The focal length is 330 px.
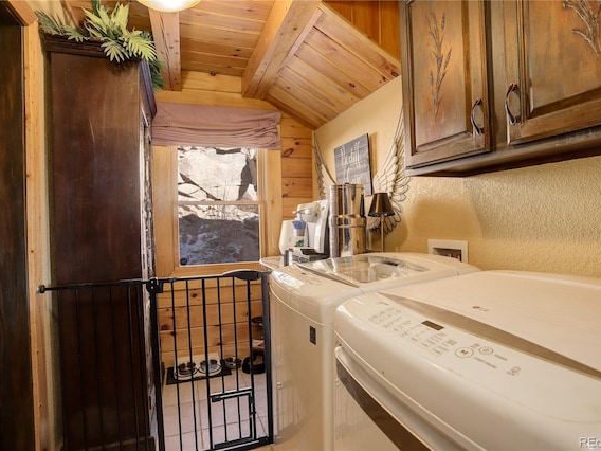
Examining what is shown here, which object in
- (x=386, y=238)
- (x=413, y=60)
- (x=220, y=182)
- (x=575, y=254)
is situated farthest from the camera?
(x=220, y=182)

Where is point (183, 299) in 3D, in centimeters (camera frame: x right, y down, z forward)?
(-101, 64, 290)

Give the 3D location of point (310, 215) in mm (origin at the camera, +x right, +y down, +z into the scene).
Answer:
(71, -68, 2257)

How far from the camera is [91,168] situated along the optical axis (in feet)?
5.47

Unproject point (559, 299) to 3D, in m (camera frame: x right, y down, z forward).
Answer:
(0.61, 0.17, 0.76)

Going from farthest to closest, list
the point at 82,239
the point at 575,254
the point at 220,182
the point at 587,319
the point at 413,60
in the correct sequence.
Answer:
the point at 220,182 > the point at 82,239 > the point at 413,60 > the point at 575,254 > the point at 587,319

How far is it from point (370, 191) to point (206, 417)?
186 centimetres

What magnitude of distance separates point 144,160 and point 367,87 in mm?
1510

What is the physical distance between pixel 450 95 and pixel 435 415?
1005mm

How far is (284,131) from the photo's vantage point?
322 cm

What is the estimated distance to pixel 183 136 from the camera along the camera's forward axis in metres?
2.90

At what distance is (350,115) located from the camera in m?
2.51

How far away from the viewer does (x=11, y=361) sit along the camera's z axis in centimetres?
131

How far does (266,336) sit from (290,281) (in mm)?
707

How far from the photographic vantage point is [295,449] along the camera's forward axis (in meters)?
1.17

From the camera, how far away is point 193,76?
2948mm

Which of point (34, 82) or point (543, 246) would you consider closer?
point (543, 246)

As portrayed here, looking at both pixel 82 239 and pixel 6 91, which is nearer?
pixel 6 91

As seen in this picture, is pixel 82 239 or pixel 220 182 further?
pixel 220 182

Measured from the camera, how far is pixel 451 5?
3.55 ft

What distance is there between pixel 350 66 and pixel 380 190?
0.80 m

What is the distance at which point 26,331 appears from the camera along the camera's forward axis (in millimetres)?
1349

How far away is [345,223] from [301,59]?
48.9 inches
